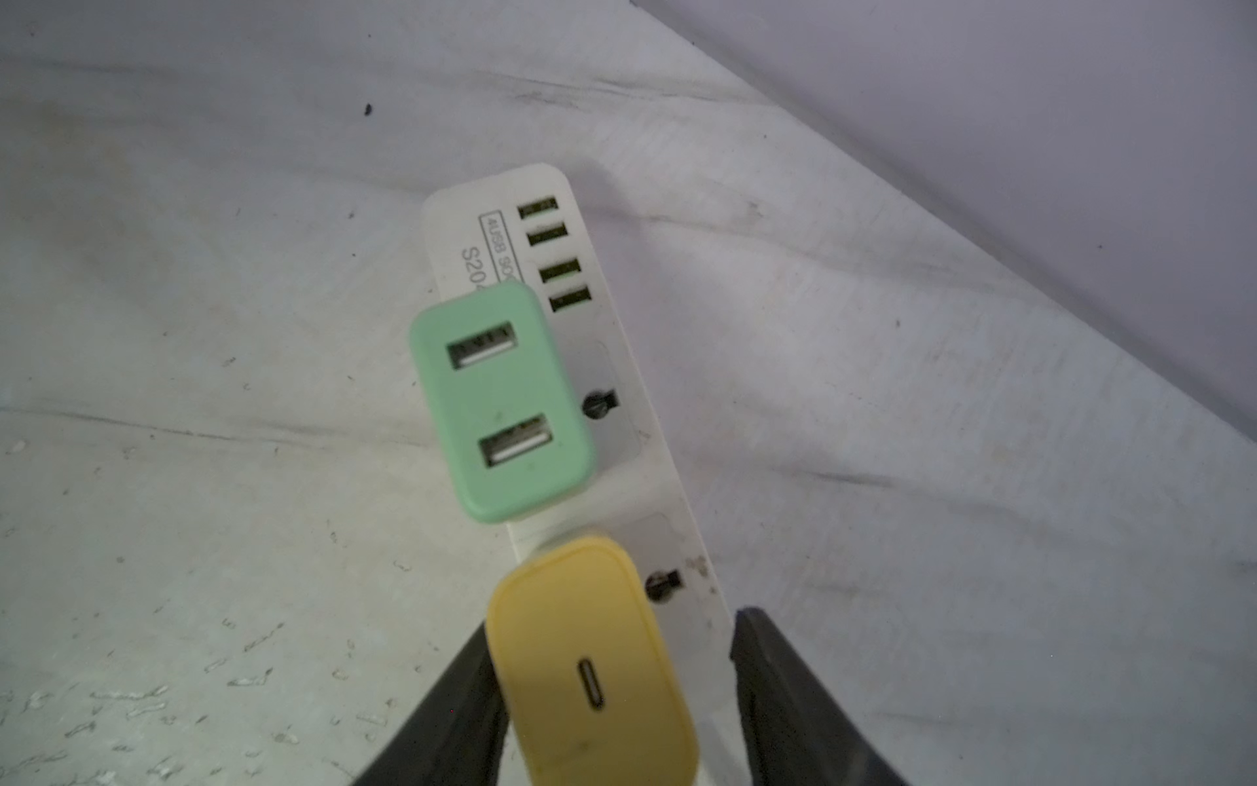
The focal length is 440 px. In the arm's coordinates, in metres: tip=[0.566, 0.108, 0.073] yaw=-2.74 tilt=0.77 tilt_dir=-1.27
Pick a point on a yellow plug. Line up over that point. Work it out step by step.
Yellow plug: at (591, 654)
Where the gripper would land: (623, 639)
Gap right in the picture: about -0.007 m
Gap up in the picture: about 0.001 m
Picture right, in the arm's axes = (cos(yaw), sin(yaw)) = (cos(-2.74), sin(-2.74)) = (-0.920, -0.391)
Picture up, in the arm's axes = (-sin(yaw), cos(yaw)) = (0.391, -0.920)
Move = gap right * picture right + gap up * picture up = -0.007 * (-0.920, -0.391) + 0.001 * (0.391, -0.920) = (0.007, 0.002) m
Target = tip + move = (0.566, 0.108) + (0.007, 0.002) = (0.573, 0.110) m
Length of the move = sqrt(0.007^2 + 0.002^2) = 0.007 m
Already lined up (within 0.02 m)? 0.007 < 0.02, so yes
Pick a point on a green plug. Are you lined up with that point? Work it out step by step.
Green plug: at (499, 401)
Where the gripper would land: (623, 639)
Gap right in the picture: about -0.026 m
Gap up in the picture: about 0.041 m
Picture right, in the arm's axes = (cos(yaw), sin(yaw)) = (cos(-2.74), sin(-2.74)) = (-0.920, -0.391)
Picture up, in the arm's axes = (-sin(yaw), cos(yaw)) = (0.391, -0.920)
Move = gap right * picture right + gap up * picture up = -0.026 * (-0.920, -0.391) + 0.041 * (0.391, -0.920) = (0.040, -0.028) m
Target = tip + move = (0.566, 0.108) + (0.040, -0.028) = (0.606, 0.080) m
Length of the move = sqrt(0.040^2 + (-0.028)^2) = 0.049 m
Lined up (within 0.02 m)? 0.049 >= 0.02, so no
